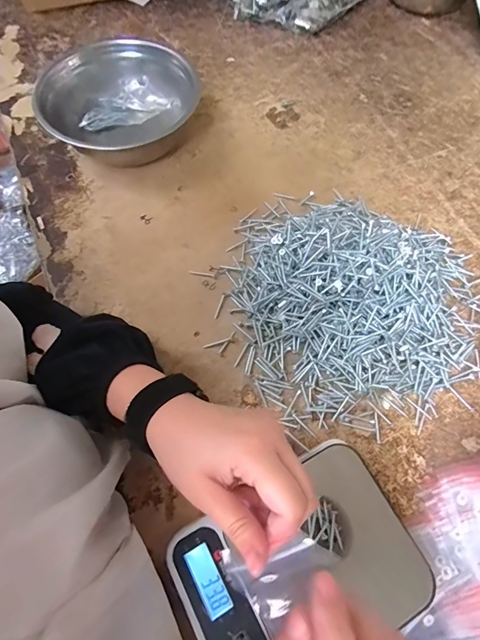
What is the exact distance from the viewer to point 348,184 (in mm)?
505

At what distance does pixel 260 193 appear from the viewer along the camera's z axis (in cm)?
49.2

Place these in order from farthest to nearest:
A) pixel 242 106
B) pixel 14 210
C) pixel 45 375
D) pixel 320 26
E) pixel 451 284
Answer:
1. pixel 14 210
2. pixel 320 26
3. pixel 242 106
4. pixel 451 284
5. pixel 45 375

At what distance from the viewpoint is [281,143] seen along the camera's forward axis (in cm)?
53.1

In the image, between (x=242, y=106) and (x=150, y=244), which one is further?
(x=242, y=106)

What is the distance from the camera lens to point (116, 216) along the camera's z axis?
46.8 centimetres

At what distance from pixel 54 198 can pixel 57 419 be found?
0.321 metres

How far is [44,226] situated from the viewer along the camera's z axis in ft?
1.514

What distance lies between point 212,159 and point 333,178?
170mm

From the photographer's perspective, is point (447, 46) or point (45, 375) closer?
point (45, 375)

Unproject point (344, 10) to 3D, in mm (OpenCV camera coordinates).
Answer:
(184, -543, 646)

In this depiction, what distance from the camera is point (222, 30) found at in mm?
631

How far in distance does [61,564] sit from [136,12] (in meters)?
0.804

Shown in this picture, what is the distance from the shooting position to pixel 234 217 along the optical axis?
47.4cm

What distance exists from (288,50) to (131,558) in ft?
2.387

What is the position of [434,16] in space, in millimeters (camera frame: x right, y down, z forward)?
(351, -547, 665)

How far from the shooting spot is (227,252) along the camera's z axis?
0.455 m

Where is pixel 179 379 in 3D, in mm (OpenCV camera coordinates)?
(-46, 45, 281)

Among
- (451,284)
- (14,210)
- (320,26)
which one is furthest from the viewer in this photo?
(14,210)

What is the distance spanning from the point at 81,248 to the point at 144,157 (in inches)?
5.95

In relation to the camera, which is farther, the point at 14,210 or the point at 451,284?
the point at 14,210

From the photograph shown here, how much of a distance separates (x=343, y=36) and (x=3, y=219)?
1129 mm

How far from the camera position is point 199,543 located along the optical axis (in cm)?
31.9
